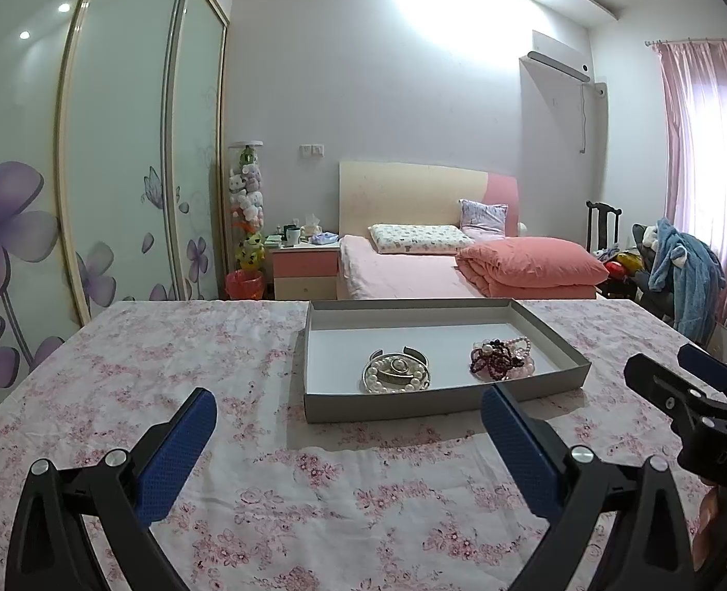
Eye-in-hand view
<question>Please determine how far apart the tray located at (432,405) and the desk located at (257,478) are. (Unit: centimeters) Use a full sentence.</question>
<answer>The tray located at (432,405) and the desk located at (257,478) sit about 16.5 centimeters from each other.</answer>
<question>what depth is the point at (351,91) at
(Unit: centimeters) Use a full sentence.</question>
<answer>The point at (351,91) has a depth from the camera of 202.3 centimeters.</answer>
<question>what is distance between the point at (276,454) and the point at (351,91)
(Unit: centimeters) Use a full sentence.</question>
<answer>A straight line from the point at (276,454) to the point at (351,91) would be 242.9 centimeters long.</answer>
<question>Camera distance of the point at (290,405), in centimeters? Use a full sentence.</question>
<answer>The camera is separated from the point at (290,405) by 29.3 centimeters.</answer>
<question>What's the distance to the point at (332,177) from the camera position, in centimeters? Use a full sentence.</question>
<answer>The point at (332,177) has a depth from the camera of 223.6 centimeters.</answer>
